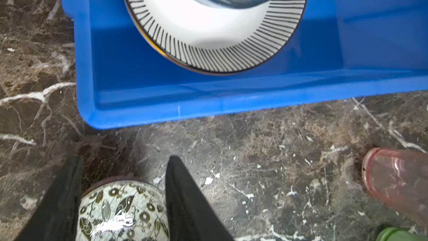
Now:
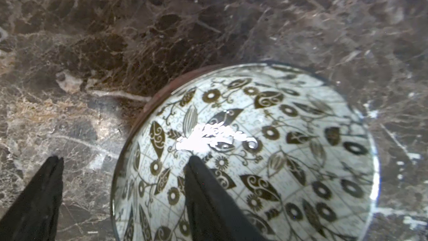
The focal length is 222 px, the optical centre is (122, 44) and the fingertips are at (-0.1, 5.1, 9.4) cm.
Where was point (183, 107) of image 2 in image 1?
[99, 203]
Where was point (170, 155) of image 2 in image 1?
[97, 237]
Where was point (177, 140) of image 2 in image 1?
[101, 225]
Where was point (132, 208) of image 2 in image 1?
out of view
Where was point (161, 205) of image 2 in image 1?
out of view
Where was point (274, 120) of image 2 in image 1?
[149, 199]
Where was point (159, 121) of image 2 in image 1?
[85, 216]
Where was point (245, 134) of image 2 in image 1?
[139, 211]
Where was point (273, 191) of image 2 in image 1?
out of view
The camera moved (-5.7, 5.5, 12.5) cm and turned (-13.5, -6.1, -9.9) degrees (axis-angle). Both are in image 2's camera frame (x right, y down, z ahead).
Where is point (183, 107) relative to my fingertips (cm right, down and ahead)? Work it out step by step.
Match in image 1: (99, 203)
Lens distortion: small
Without the rotation = (99, 203) rotated by (13.5, 6.1, 9.9) degrees = (105, 130)
Shift in x = 105 - 183 = -78 px
Pixels from centre = 105 - 122 = -17 px
Depth = (focal length × move right - pixels from centre × move ahead) / shift = (222 × (-5.7) - (-17) × 12.5) / (-78) = (-1265.4 - (-212.5)) / (-78) = -1052.9 / (-78) = 13.5 cm
Right of the camera ≈ 3.8 cm
Down from the camera ≈ 3.6 cm
Offset = (right, down, depth) - fingertips = (3.8, 3.6, 13.5) - (-0.1, 5.1, 9.4) = (3.9, -1.5, 4.1) cm
Between the fingers? no
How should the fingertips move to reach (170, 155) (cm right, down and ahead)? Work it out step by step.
Match in image 1: (97, 237)
Lens distortion: small
Without the rotation = (97, 237) rotated by (13.5, 6.1, 9.9) degrees = (99, 154)
Shift in x = 99 - 170 = -71 px
Pixels from centre = 99 - 122 = -23 px
Depth = (focal length × move right - pixels from centre × move ahead) / shift = (222 × (-5.7) - (-23) × 12.5) / (-71) = (-1265.4 - (-287.5)) / (-71) = -977.9 / (-71) = 13.8 cm
Right of the camera ≈ 3.0 cm
Down from the camera ≈ 6.5 cm
Offset = (right, down, depth) - fingertips = (3.0, 6.5, 13.8) - (-0.1, 5.1, 9.4) = (3.1, 1.4, 4.4) cm
Between the fingers? no
